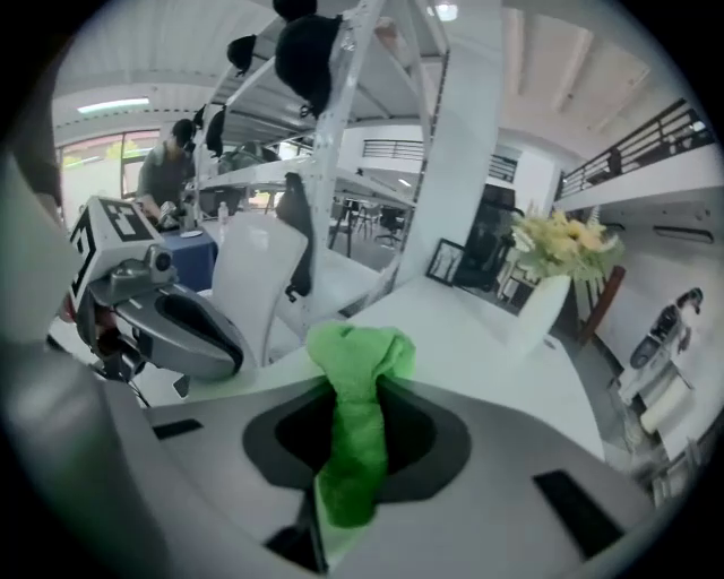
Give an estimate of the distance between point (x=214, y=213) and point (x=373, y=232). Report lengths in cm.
279.9 centimetres

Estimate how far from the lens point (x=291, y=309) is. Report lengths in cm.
46.7 centimetres

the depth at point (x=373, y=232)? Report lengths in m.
3.482 metres

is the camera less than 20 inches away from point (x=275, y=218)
Yes

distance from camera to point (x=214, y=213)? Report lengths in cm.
142.4 centimetres

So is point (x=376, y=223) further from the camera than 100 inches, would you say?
Yes

